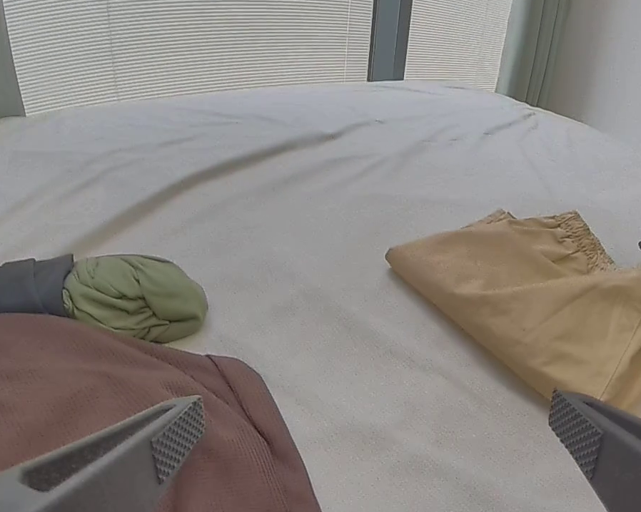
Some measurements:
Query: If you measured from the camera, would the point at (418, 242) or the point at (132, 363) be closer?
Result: the point at (132, 363)
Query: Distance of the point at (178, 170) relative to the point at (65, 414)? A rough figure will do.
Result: 45 centimetres
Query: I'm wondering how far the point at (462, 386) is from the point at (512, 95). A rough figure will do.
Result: 188 centimetres
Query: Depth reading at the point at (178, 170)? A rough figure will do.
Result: 57 centimetres
